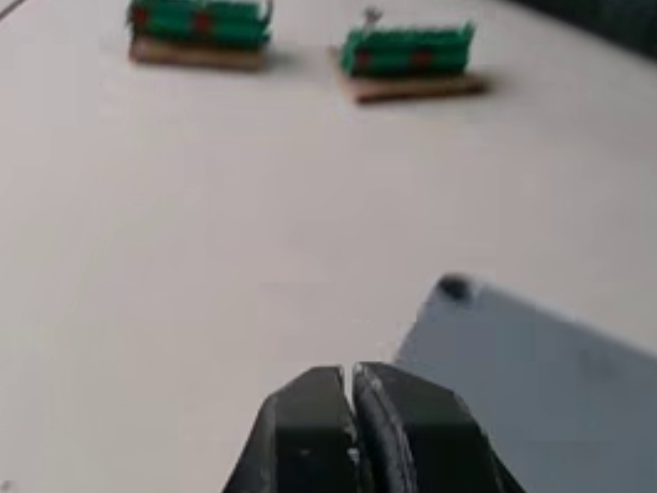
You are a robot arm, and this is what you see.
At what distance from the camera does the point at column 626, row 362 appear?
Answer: 0.185 metres.
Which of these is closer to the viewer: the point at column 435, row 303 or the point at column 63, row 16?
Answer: The point at column 435, row 303.
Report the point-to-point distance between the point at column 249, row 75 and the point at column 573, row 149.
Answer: 0.111 metres.
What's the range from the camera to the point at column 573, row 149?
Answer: 0.332 metres.
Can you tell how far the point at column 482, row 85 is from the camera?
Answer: 0.351 metres.
